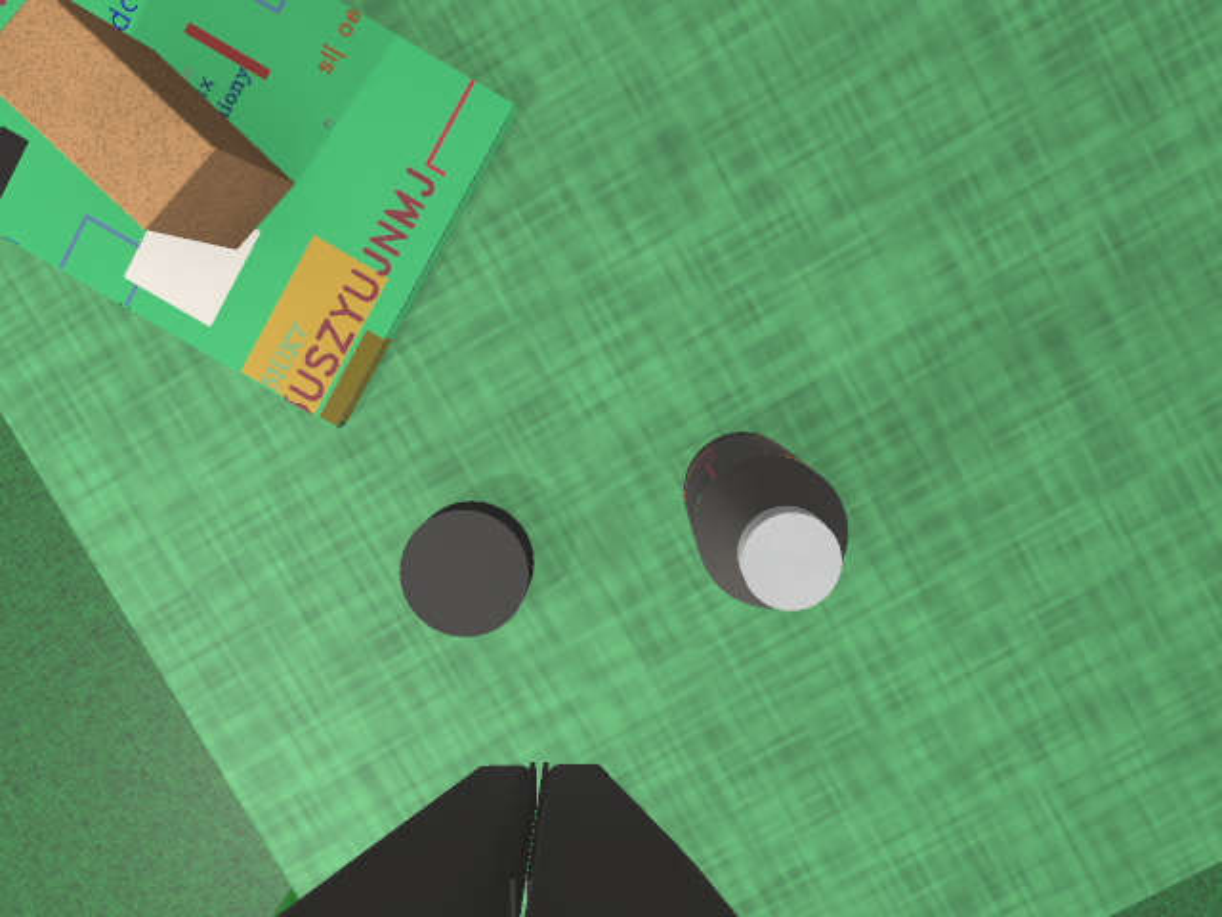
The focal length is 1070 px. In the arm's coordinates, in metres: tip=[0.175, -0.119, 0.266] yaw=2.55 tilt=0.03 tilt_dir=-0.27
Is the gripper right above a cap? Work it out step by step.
Cap: at (466, 568)
Spot straight below the gripper: (605, 479)
Gap right in the picture ≈ -0.058 m
Gap up in the picture ≈ -0.033 m
Picture right, in the arm's axes = (cos(yaw), sin(yaw)) = (cos(2.55), sin(2.55)) = (-0.830, 0.558)
Picture up, in the arm's axes = (-sin(yaw), cos(yaw)) = (-0.558, -0.830)
Move = gap right · picture right + gap up · picture up = -0.058 · (-0.830, 0.558) + (-0.033) · (-0.558, -0.830) = (0.067, -0.005) m
New position = tip + move = (0.175, -0.119) + (0.067, -0.005) = (0.242, -0.124) m
Distance to move = √(0.067² + (-0.005)²) = 0.067 m
Lined up (within 0.02 m)? 0.067 ≥ 0.02, so no
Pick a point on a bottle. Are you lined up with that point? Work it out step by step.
Bottle: at (764, 522)
Spot straight below the gripper: (605, 479)
Gap right in the picture ≈ 0.052 m
Gap up in the picture ≈ 0.006 m, ignoring height (the point only appears below the landing spot because of the viewpoint)
Picture right, in the arm's axes = (cos(yaw), sin(yaw)) = (cos(2.55), sin(2.55)) = (-0.830, 0.558)
Picture up, in the arm's axes = (-sin(yaw), cos(yaw)) = (-0.558, -0.830)
Move = gap right · picture right + gap up · picture up = 0.052 · (-0.830, 0.558) + 0.006 · (-0.558, -0.830) = (-0.047, 0.024) m
New position = tip + move = (0.175, -0.119) + (-0.047, 0.024) = (0.128, -0.095) m
Distance to move = √((-0.047)² + 0.024²) = 0.053 m
Lined up (within 0.02 m)? 0.053 ≥ 0.02, so no
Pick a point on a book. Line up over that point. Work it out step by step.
Book: at (344, 214)
Spot straight below the gripper: (605, 479)
Gap right in the picture ≈ -0.106 m
Gap up in the picture ≈ 0.115 m
Picture right, in the arm's axes = (cos(yaw), sin(yaw)) = (cos(2.55), sin(2.55)) = (-0.830, 0.558)
Picture up, in the arm's axes = (-sin(yaw), cos(yaw)) = (-0.558, -0.830)
Move = gap right · picture right + gap up · picture up = -0.106 · (-0.830, 0.558) + 0.115 · (-0.558, -0.830) = (0.024, -0.155) m
New position = tip + move = (0.175, -0.119) + (0.024, -0.155) = (0.199, -0.274) m
Distance to move = √(0.024² + (-0.155)²) = 0.157 m
Lined up before the move (within 0.02 m)? 0.157 ≥ 0.02, so no
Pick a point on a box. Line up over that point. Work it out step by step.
Box: at (136, 125)
Spot straight below the gripper: (605, 479)
Gap right in the picture ≈ -0.152 m
Gap up in the picture ≈ 0.136 m
Picture right, in the arm's axes = (cos(yaw), sin(yaw)) = (cos(2.55), sin(2.55)) = (-0.830, 0.558)
Picture up, in the arm's axes = (-sin(yaw), cos(yaw)) = (-0.558, -0.830)
Move = gap right · picture right + gap up · picture up = -0.152 · (-0.830, 0.558) + 0.136 · (-0.558, -0.830) = (0.050, -0.198) m
New position = tip + move = (0.175, -0.119) + (0.050, -0.198) = (0.225, -0.317) m
Distance to move = √(0.050² + (-0.198)²) = 0.204 m
Lined up before the move (within 0.02 m)? 0.204 ≥ 0.02, so no
